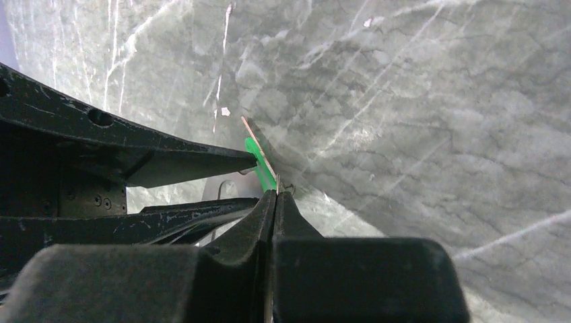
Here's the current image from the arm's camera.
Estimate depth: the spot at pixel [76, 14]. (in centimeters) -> I'd say 29.1 centimeters.
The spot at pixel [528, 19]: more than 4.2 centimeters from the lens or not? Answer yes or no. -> Yes.
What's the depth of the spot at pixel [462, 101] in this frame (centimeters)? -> About 10.6 centimeters.
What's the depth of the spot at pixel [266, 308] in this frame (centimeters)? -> I'd estimate 7.0 centimeters.
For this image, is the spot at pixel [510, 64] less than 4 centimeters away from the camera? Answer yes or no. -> No.
